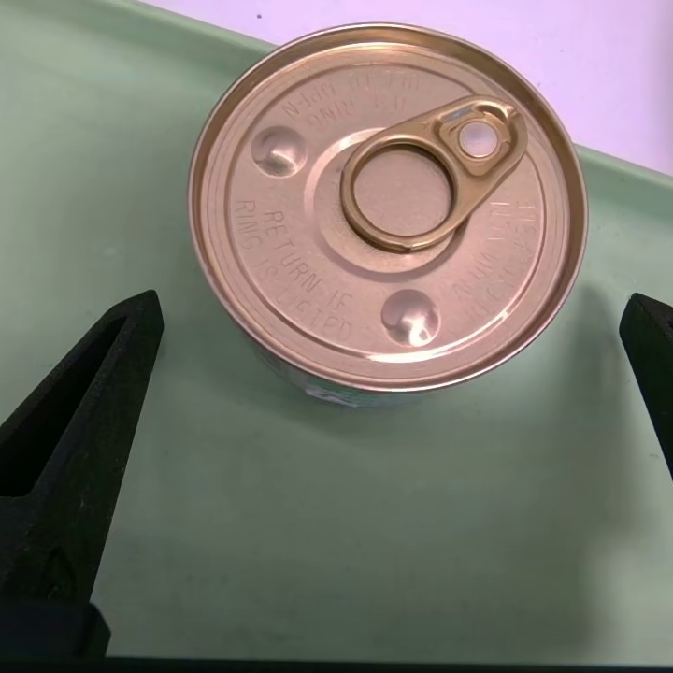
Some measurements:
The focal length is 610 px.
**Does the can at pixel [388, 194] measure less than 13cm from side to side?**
yes

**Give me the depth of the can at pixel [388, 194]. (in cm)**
About 10cm from the camera.

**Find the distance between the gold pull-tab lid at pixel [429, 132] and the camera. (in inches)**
I'd estimate 4in.

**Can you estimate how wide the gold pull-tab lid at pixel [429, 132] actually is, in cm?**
Somewhere near 2cm.

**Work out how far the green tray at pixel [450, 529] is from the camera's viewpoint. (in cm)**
12cm or so.

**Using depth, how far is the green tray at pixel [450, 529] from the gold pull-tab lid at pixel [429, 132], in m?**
About 0.08m apart.

